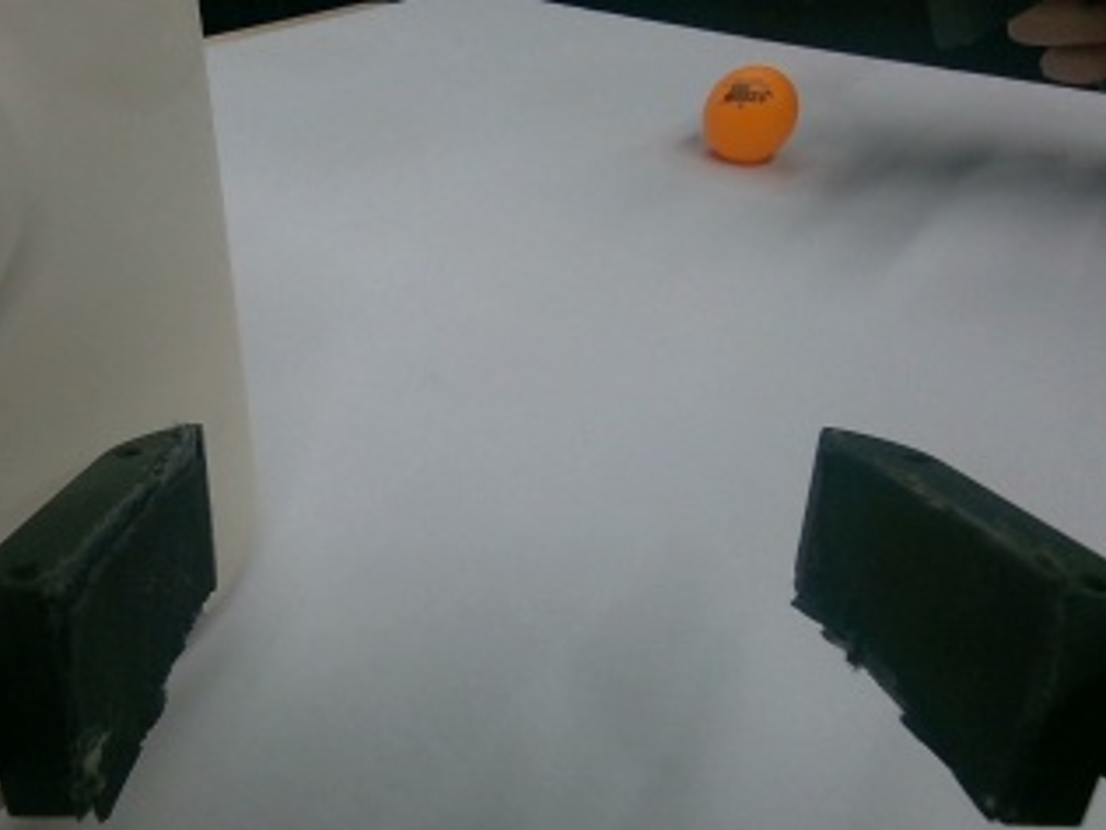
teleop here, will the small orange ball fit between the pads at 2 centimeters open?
no
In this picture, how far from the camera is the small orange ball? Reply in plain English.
I'd estimate 32.8 centimeters.
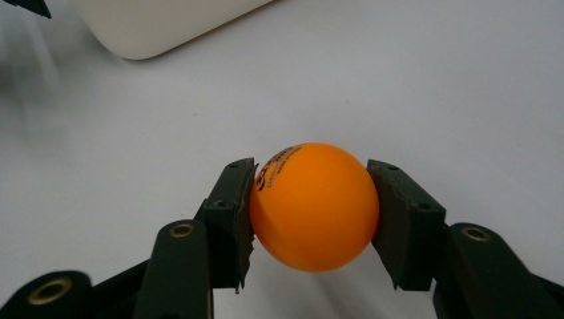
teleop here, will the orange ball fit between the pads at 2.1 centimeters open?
no
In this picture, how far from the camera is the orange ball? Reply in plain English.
I'd estimate 7.5 centimeters.
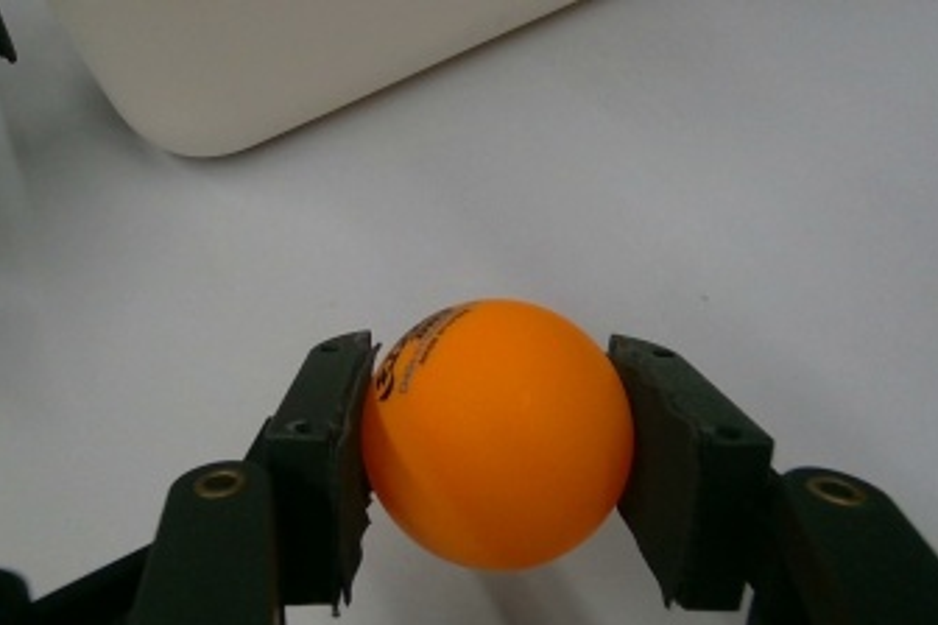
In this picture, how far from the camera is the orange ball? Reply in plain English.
I'd estimate 7.5 centimeters.
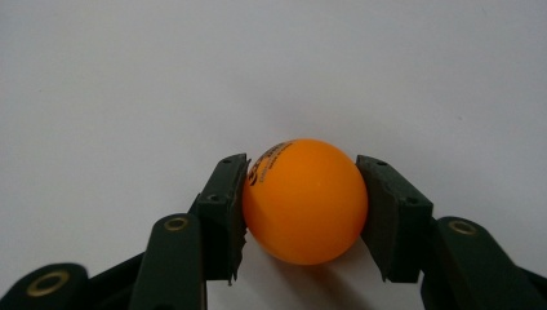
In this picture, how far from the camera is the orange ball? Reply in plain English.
I'd estimate 6.9 centimeters.
